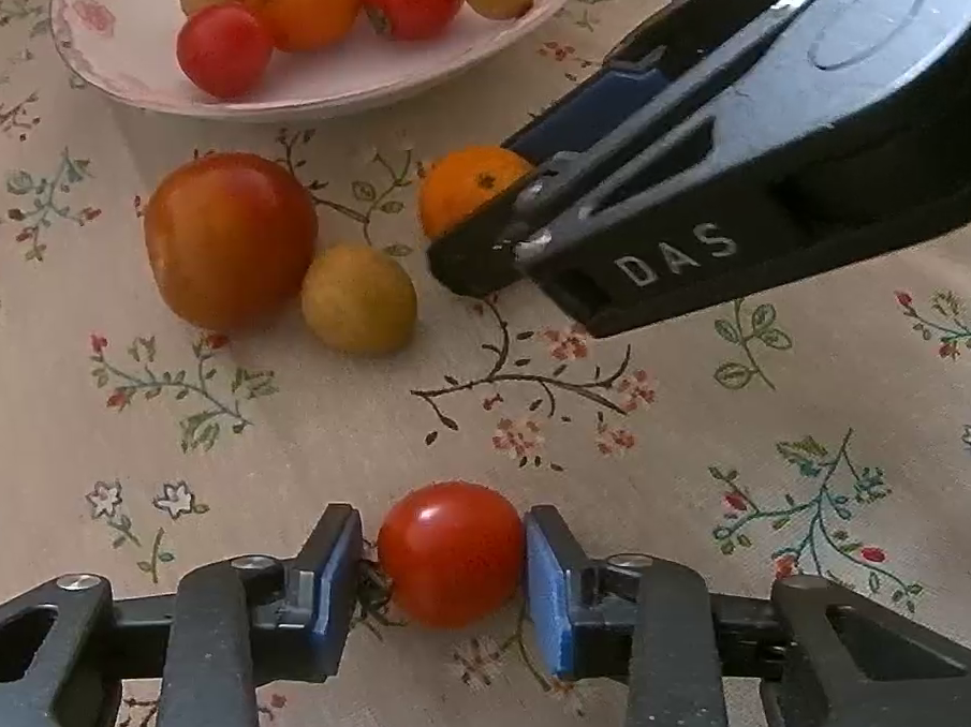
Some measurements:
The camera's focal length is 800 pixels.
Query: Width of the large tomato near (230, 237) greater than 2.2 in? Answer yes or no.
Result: no
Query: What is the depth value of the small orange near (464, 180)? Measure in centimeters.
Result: Depth: 19.2 cm.
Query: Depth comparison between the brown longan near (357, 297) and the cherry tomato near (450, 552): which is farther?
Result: Probably the brown longan.
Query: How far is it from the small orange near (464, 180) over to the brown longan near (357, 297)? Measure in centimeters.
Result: Approximately 3.9 cm.
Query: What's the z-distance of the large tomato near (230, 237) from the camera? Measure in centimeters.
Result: 17.6 cm.
